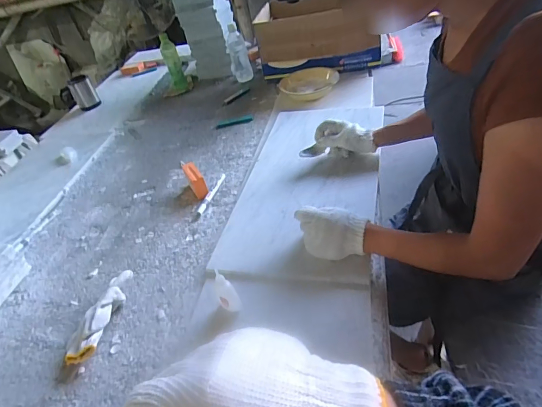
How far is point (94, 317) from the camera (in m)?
0.69
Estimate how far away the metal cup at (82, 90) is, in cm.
153.3
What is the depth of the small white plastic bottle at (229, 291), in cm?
65.6
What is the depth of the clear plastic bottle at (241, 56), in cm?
140.6
